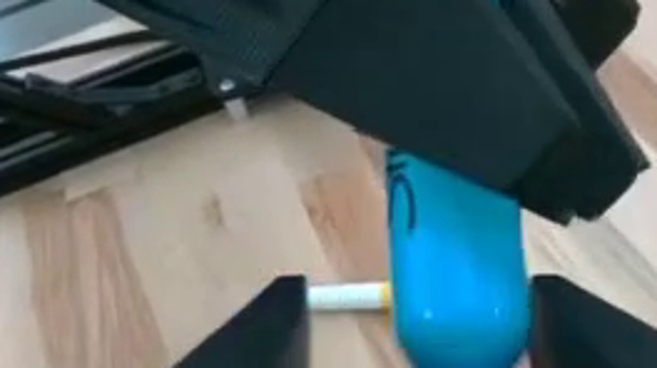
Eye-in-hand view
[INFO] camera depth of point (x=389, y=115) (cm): 9.8
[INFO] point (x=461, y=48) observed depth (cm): 9.3
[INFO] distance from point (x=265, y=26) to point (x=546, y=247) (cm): 30.4
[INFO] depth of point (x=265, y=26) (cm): 10.8
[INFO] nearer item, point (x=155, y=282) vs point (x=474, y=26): point (x=474, y=26)
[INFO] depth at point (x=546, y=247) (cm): 38.5
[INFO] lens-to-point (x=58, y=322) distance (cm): 42.9
